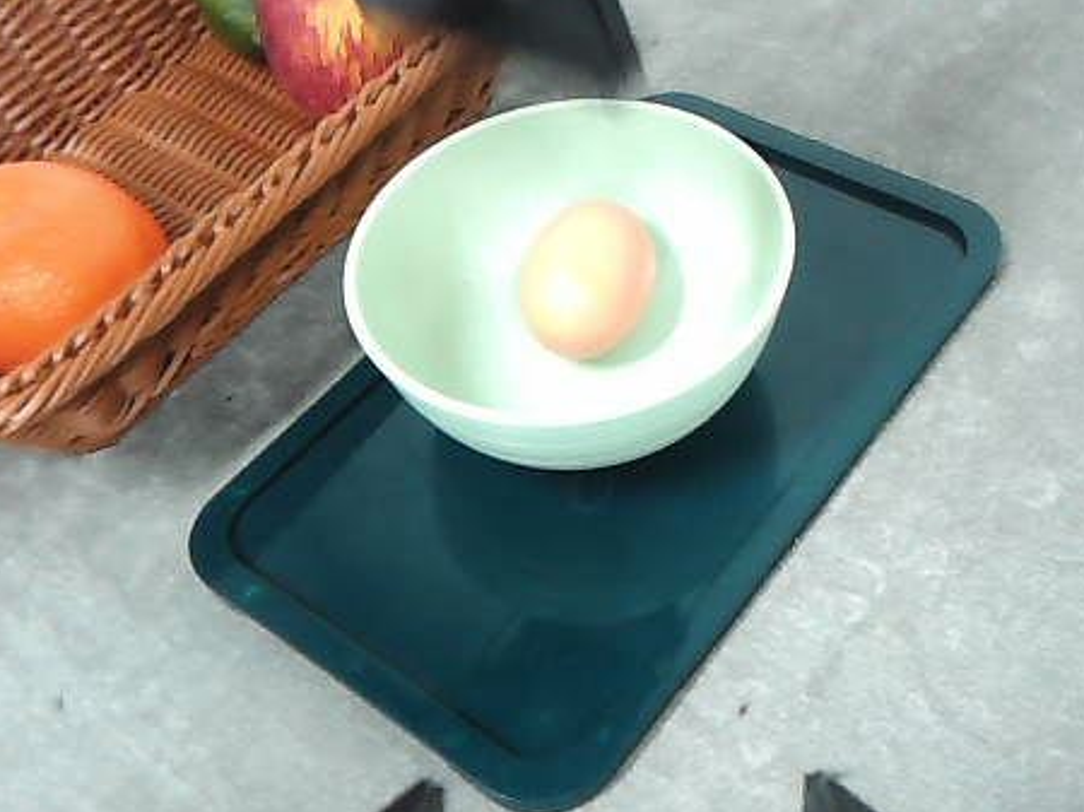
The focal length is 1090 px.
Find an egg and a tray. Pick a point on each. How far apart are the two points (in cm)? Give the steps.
Egg: pixel (588, 271), depth ~ 35.0 cm
Tray: pixel (526, 613), depth ~ 32.7 cm
Gap across the image ~ 11.0 cm
Depth gap = 35.0 - 32.7 = 2.3 cm
Distance = sqrt(gap across the image**2 + depth gap**2) = sqrt(11.0**2 + 2.3**2) = 11.2 cm
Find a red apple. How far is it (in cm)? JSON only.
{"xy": [326, 49], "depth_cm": 39.3}
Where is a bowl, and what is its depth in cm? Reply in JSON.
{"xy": [444, 234], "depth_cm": 36.0}
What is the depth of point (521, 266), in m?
0.368
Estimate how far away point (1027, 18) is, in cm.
45.6
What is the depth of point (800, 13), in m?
0.472
